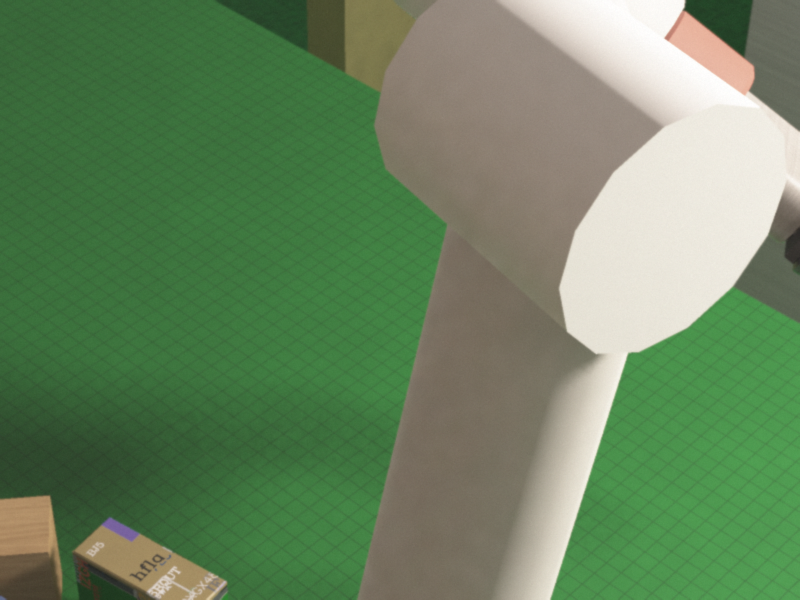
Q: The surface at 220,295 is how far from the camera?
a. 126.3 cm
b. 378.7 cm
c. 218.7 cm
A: a
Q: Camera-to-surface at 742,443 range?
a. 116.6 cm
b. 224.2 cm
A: a
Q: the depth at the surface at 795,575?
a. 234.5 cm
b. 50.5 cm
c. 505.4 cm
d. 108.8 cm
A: d
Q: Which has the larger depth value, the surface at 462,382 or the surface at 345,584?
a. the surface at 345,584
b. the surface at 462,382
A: a
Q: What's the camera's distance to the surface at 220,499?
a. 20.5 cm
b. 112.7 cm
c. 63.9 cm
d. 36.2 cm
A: b
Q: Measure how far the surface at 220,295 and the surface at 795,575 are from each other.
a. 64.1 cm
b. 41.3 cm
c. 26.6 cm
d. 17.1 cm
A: b
